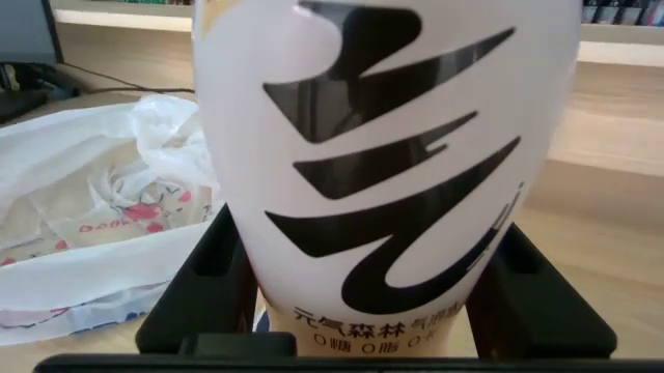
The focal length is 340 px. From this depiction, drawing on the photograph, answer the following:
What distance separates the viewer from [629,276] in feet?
1.028

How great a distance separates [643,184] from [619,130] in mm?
77

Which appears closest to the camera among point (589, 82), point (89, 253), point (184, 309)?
point (184, 309)

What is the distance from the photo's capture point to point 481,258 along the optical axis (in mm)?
74

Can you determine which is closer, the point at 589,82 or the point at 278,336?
the point at 278,336

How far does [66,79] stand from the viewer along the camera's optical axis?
726mm

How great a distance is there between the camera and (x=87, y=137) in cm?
40.4

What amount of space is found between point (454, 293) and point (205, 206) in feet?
1.119

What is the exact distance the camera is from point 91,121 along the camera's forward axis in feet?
1.295

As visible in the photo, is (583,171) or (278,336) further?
(583,171)

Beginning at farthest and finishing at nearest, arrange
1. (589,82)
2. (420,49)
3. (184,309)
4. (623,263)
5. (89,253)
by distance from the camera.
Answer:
(589,82)
(623,263)
(89,253)
(184,309)
(420,49)

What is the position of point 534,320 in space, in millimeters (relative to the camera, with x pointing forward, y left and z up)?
(69, -42, -27)

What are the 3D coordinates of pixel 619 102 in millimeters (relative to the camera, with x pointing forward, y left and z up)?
(404, -347, 102)

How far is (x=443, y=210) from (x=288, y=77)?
0.035 meters

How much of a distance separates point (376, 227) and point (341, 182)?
11 mm

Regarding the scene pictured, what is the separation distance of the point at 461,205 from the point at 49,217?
1.511ft

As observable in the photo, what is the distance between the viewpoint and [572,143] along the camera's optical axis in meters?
0.453

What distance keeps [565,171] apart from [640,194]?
81mm

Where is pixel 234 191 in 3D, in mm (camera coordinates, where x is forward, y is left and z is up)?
(70, 19, -1)

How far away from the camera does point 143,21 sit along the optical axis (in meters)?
0.499

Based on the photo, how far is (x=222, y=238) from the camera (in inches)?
3.72

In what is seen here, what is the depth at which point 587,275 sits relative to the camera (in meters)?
0.315

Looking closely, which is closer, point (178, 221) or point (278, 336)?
point (278, 336)
